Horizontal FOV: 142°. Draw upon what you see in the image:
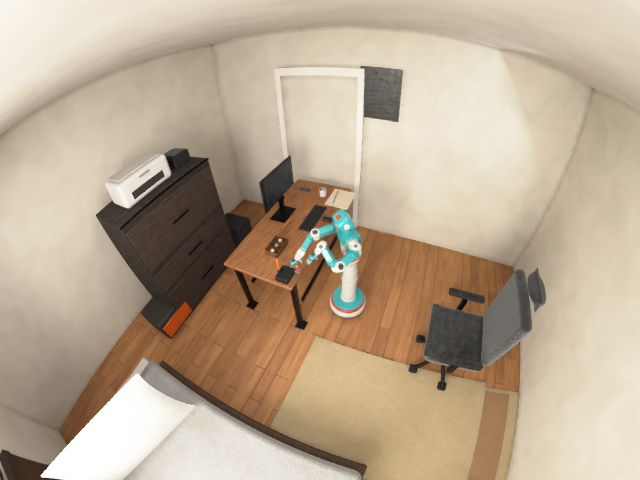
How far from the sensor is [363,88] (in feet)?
7.94

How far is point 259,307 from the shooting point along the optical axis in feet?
9.38

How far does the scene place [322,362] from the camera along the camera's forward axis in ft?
7.71

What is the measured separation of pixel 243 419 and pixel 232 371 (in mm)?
609

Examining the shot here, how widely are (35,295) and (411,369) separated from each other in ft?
12.48

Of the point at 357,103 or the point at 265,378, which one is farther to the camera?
the point at 357,103

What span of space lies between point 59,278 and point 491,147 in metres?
4.74

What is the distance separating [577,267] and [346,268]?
229.9 cm

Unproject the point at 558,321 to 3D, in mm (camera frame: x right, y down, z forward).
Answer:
(2286, 781, 1639)

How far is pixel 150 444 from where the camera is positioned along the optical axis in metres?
1.14

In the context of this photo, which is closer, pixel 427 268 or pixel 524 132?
pixel 524 132

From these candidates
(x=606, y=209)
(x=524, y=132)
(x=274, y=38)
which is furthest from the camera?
(x=274, y=38)

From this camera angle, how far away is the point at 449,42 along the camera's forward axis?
5.767 feet

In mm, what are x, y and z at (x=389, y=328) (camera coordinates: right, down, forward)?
(748, 952, 2605)

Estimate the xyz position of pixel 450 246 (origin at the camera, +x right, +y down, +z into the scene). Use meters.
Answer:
(1.860, 0.093, 3.366)

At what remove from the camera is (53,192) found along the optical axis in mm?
1439

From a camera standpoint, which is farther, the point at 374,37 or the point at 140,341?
the point at 140,341

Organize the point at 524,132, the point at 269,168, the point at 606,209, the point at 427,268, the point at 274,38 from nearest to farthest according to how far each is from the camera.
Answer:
1. the point at 606,209
2. the point at 524,132
3. the point at 274,38
4. the point at 427,268
5. the point at 269,168

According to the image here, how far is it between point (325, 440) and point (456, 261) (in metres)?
2.75

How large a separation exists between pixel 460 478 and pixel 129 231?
142.42 inches

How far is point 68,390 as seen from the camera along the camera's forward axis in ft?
5.33

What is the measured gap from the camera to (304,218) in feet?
9.26

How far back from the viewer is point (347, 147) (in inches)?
119.97
